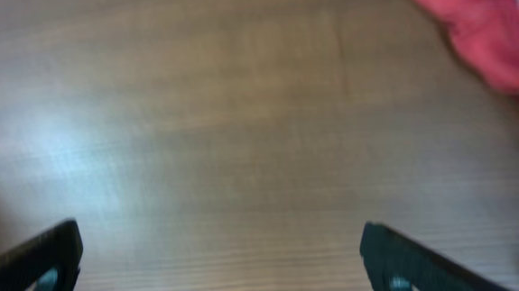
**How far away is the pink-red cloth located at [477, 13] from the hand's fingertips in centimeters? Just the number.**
29.5

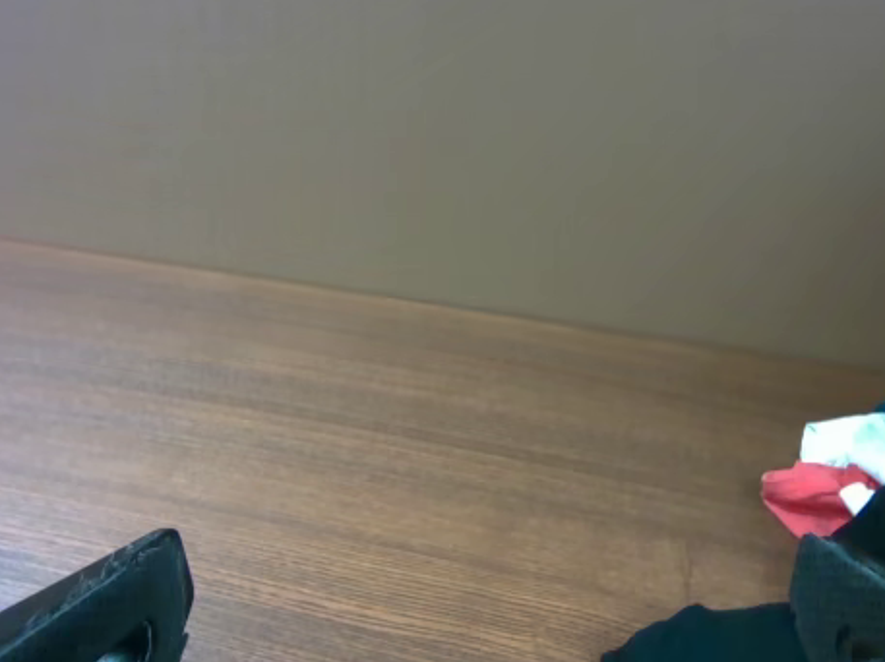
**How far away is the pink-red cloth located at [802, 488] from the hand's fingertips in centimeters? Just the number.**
35.9

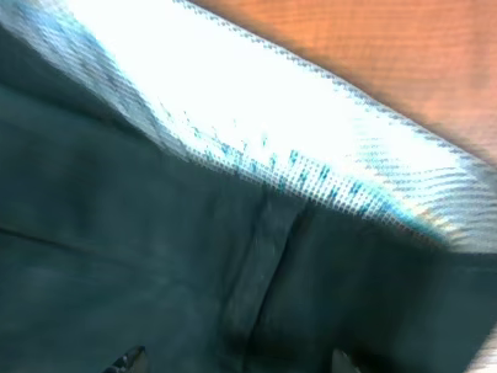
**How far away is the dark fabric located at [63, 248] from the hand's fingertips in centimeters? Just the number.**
10.1

